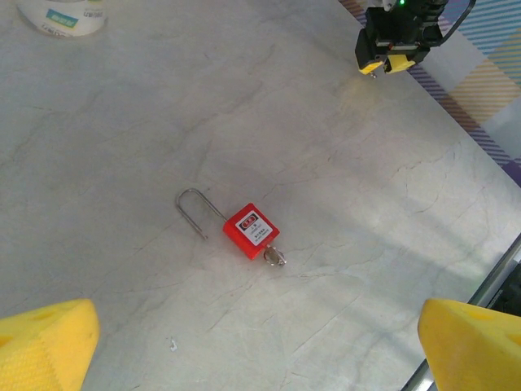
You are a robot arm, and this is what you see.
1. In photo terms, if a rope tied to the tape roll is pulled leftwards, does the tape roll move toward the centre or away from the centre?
Away from the centre
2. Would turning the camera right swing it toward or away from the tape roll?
Away from
